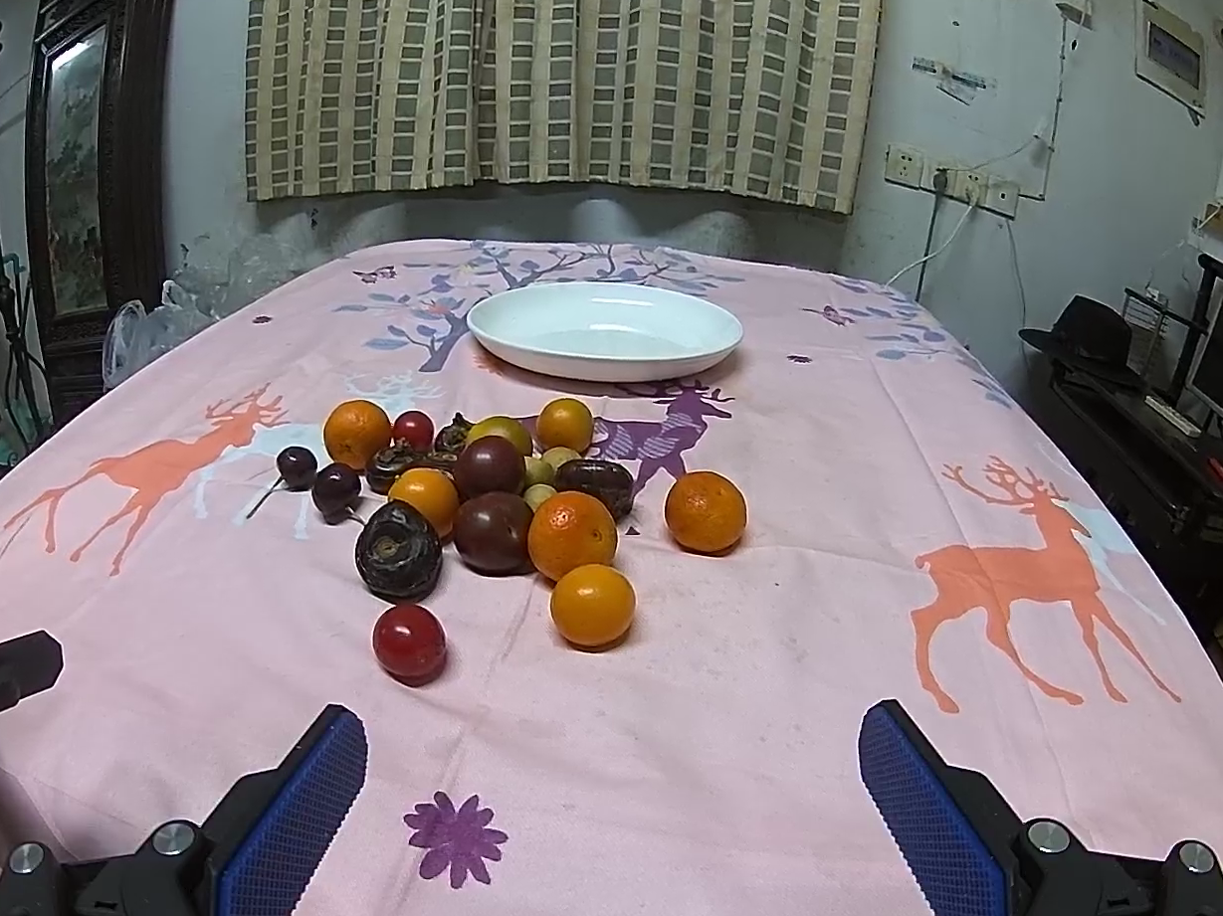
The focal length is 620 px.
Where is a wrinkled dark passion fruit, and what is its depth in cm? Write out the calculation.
Pixel: (399, 547)
Edges: (379, 596), (420, 514)
Size in the image = √((420 - 379)² + (596 - 514)²) = 92 px
Physical size ≈ 4.3 cm
Distance = focal length · physical size / size in the image = 620 · 4.3 / 92 = 29.0 cm
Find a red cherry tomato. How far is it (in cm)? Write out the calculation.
Pixel: (410, 641)
Edges: (391, 607), (428, 680)
Size in the image = √((428 - 391)² + (680 - 607)²) = 82 px
Physical size ≈ 3.3 cm
Distance = focal length · physical size / size in the image = 620 · 3.3 / 82 = 25.0 cm
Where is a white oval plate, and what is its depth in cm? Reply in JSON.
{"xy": [609, 332], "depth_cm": 59.2}
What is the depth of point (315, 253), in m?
1.323
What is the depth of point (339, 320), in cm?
60.1
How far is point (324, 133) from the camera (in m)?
1.068
